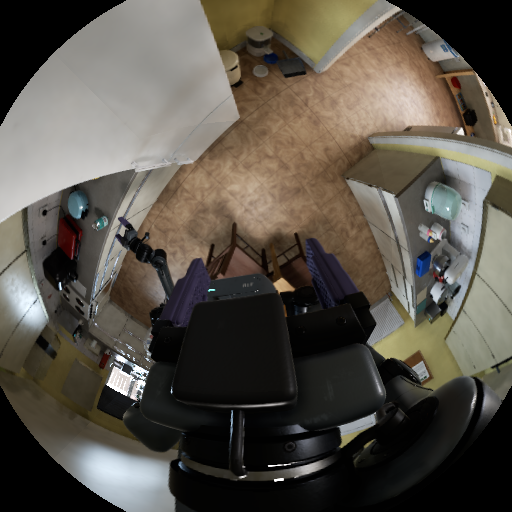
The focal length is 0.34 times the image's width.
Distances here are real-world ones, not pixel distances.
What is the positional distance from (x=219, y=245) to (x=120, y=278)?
1892 mm

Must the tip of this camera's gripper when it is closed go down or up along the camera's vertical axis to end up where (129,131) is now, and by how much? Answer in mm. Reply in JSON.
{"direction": "up", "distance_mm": 414}

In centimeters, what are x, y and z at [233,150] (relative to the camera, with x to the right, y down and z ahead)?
(-21.4, -100.5, 142.7)

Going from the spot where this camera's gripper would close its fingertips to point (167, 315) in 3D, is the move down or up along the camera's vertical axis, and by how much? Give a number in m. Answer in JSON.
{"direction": "down", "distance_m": 0.033}

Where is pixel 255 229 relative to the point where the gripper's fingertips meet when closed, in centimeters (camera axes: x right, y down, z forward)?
(-0.5, -29.4, 171.2)

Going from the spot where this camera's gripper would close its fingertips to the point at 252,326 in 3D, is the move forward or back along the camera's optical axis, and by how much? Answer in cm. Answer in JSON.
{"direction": "back", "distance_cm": 11.3}

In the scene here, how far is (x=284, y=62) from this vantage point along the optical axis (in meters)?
0.896

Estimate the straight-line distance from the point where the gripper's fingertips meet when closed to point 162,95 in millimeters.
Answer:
624

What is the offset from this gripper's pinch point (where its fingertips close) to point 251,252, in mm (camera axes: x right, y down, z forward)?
(-52, -46, 1863)

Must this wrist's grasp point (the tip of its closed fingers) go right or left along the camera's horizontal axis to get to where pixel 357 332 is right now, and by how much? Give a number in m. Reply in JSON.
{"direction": "right", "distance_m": 0.041}

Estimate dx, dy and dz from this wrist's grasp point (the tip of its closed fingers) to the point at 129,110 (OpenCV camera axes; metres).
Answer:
(-0.361, -0.421, 0.111)

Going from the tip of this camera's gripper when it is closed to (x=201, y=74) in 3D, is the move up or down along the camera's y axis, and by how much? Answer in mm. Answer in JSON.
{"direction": "up", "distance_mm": 653}

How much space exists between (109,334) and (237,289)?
3239 mm

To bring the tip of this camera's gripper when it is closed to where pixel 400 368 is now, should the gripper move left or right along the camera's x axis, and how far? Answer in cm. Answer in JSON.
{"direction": "right", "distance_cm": 22.4}

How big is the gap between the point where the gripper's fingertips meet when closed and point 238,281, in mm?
433

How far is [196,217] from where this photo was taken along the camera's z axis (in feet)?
5.823

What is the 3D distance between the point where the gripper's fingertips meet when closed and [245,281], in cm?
42.4

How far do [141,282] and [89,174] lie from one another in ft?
7.853

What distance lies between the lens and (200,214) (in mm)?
1759

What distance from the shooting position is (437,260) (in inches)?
36.01
